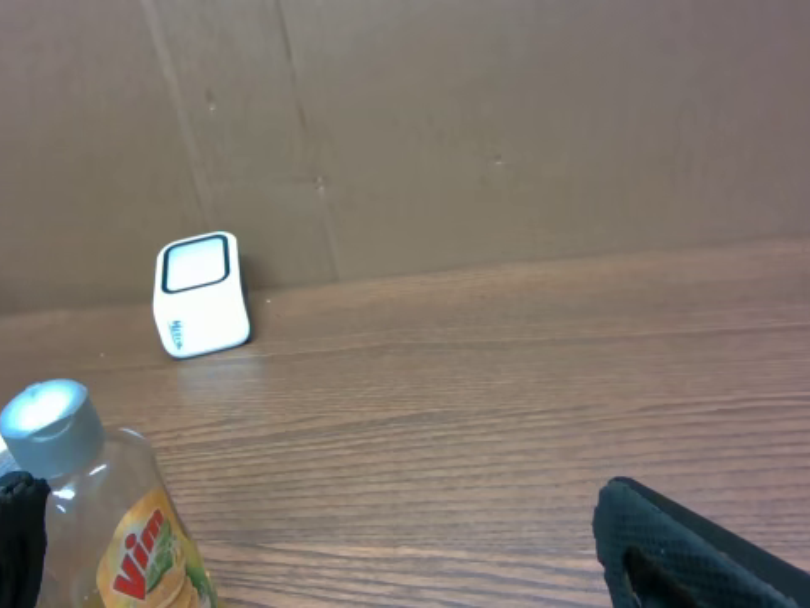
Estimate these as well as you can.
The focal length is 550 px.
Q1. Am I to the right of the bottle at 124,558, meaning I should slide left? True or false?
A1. True.

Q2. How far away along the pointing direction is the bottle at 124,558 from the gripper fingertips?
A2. ~8 cm.

